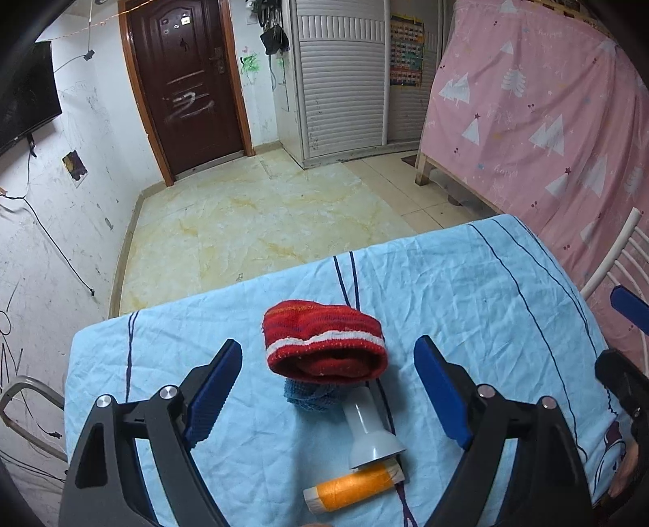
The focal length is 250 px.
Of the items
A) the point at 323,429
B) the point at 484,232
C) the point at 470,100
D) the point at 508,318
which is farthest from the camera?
the point at 470,100

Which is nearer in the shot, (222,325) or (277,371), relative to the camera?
(277,371)

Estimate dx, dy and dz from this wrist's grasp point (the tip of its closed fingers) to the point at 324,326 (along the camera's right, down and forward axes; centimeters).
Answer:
(0.0, -0.9, -0.3)

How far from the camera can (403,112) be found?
177.3cm

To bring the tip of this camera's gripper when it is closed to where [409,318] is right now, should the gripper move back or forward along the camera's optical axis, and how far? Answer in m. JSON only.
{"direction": "forward", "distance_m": 0.052}

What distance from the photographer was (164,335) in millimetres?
176

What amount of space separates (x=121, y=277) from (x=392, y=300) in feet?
5.574

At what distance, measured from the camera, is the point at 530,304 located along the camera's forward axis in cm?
17.9

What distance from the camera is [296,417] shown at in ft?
0.463

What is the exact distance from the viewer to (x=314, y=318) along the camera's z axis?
5.50 inches

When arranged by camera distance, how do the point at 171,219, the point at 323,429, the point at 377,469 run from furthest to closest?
the point at 171,219, the point at 323,429, the point at 377,469

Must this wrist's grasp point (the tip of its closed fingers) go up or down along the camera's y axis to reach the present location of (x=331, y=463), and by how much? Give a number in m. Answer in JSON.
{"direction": "down", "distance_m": 0.080}

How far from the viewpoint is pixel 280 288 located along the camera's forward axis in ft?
0.668

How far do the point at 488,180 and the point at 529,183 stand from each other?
0.856 ft

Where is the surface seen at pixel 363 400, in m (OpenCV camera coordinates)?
(0.022, 0.073, 0.132)

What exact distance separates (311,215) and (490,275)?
4.373 ft

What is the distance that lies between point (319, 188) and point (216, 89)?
1341 millimetres

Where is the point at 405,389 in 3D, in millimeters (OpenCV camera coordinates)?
(54, 76, 149)

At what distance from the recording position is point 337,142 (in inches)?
69.30

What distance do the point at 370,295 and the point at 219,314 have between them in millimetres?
125

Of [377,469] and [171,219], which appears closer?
[377,469]

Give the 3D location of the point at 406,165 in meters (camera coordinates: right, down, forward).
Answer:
(0.673, -0.924, 1.851)

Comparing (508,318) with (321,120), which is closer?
(508,318)

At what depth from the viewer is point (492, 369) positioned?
15.0 centimetres

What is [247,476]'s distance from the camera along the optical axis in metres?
0.114

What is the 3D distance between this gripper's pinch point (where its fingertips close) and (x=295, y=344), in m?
0.021

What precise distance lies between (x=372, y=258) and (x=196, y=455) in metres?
0.214
